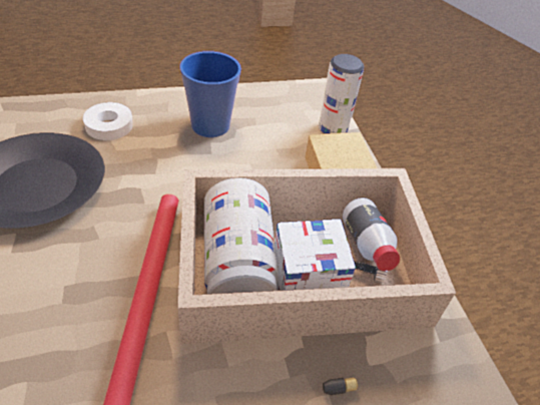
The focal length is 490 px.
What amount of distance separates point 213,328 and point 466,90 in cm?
243.5

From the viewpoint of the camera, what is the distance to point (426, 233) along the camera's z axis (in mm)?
600

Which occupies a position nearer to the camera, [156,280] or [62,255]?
[156,280]

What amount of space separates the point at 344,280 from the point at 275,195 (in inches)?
6.52

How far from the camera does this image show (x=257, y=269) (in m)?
0.536

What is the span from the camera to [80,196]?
2.220 feet

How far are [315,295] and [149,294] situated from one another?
0.619 feet

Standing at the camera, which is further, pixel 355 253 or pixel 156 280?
pixel 355 253

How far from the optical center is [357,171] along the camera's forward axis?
0.665 m

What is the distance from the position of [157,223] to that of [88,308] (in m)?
0.127

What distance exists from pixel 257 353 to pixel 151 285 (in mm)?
144

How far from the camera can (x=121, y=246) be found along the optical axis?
645mm

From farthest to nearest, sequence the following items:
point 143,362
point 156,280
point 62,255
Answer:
point 62,255, point 156,280, point 143,362

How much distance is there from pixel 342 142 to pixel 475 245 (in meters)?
1.304

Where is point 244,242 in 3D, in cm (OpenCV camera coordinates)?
(-2.7, 4.3, 55.1)

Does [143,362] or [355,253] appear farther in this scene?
[355,253]

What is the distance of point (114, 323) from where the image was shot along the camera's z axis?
573 millimetres

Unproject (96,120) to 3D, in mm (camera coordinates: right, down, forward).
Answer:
(-267, -127, 777)

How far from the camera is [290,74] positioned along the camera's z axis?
252.5cm

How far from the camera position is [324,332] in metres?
0.577

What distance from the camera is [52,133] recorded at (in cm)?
74.7

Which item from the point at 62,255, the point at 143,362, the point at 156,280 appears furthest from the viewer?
the point at 62,255

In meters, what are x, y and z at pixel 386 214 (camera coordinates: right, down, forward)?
(0.170, 0.017, 0.715)
